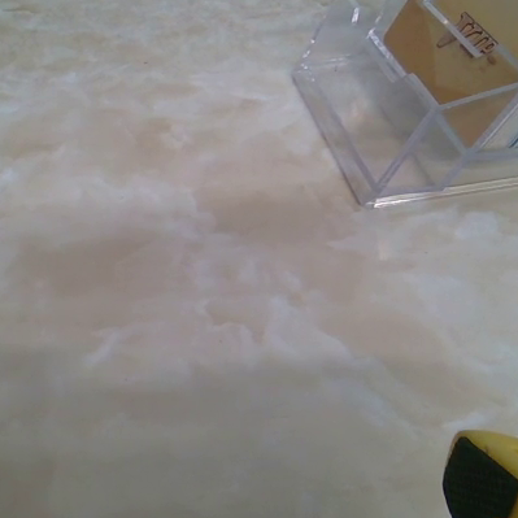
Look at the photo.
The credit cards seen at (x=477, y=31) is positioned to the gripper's right.
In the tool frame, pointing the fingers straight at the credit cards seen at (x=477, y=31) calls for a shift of 112 mm right and 68 mm up.
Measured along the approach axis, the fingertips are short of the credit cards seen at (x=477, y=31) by 153 mm.
